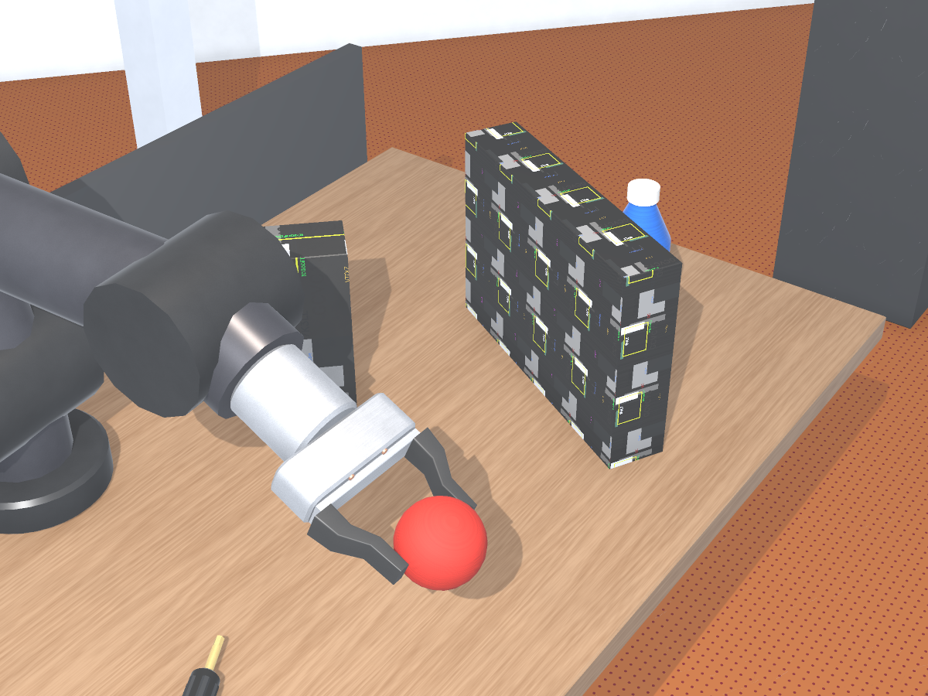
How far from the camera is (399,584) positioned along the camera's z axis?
43.32 inches

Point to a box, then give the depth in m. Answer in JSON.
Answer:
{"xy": [571, 291], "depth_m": 1.192}

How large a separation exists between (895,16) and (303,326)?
160.0 cm

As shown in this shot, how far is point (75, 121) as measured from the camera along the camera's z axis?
347.2 centimetres

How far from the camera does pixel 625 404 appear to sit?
1.18m

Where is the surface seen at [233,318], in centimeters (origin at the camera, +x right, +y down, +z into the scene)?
(-16.1, -2.1, 95.1)

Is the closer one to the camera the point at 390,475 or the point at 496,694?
the point at 496,694

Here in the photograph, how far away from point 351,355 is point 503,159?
23.0 cm

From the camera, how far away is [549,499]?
3.879ft

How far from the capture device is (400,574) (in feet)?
3.01

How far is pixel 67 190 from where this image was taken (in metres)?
1.39

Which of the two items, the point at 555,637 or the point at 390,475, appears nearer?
the point at 555,637

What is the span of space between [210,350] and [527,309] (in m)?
0.42

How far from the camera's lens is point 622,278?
1.10 m

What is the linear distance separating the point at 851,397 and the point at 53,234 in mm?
1846

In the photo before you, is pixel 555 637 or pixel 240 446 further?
pixel 240 446

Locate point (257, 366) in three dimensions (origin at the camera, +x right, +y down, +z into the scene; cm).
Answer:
(-14.4, 1.3, 94.8)

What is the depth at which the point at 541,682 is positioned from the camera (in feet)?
3.34
